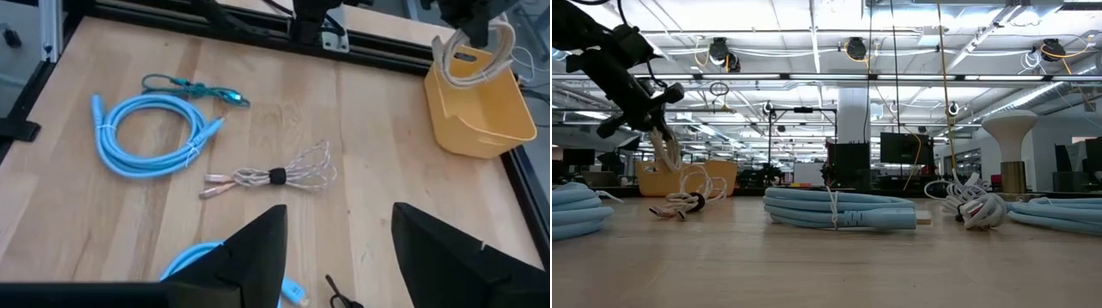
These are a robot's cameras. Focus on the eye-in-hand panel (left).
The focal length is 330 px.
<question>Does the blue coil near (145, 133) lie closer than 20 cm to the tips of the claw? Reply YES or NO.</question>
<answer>NO</answer>
